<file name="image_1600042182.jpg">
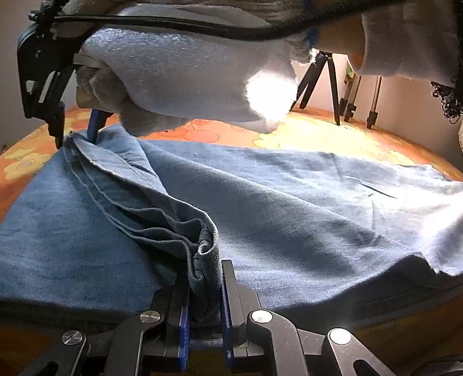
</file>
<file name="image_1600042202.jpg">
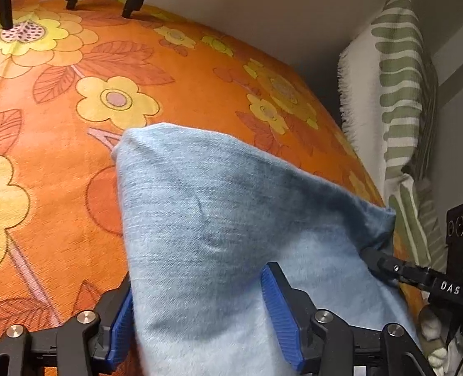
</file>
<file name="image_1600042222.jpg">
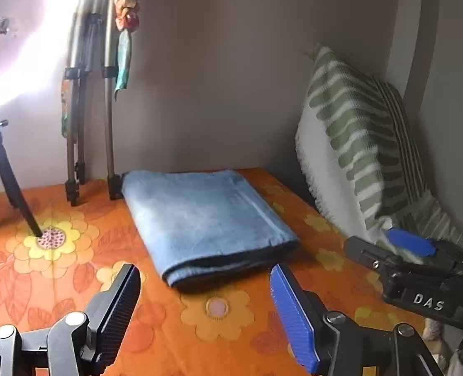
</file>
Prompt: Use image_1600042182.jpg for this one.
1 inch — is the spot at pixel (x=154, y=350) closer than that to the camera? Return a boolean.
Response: False

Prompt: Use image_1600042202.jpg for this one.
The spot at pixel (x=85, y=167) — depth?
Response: About 5.3 inches.

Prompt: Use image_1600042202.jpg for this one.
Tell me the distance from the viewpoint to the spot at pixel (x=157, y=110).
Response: 7.8 inches, roughly.

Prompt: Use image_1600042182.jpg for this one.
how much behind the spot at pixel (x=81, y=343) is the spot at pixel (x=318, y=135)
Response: Estimated 15.9 inches.

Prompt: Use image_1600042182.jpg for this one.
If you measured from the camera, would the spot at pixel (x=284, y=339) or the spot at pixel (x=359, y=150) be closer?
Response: The spot at pixel (x=284, y=339), it seems.

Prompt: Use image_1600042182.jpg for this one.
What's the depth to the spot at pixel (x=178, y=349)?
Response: Its depth is about 2.5 inches.

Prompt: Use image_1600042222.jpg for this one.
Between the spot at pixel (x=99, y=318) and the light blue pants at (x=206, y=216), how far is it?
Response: 14.0 inches or so.

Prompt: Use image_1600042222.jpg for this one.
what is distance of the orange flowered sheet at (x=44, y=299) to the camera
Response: Close to 9.9 inches.

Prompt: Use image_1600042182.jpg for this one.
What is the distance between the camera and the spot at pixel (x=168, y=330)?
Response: I'd say 2.7 inches.

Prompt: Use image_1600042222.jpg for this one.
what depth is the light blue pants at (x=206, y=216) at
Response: The light blue pants at (x=206, y=216) sits about 16.7 inches away.

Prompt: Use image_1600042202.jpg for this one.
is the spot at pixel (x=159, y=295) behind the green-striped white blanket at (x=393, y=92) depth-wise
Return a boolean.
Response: False

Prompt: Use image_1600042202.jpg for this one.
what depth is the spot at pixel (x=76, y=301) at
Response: Roughly 3.7 inches.

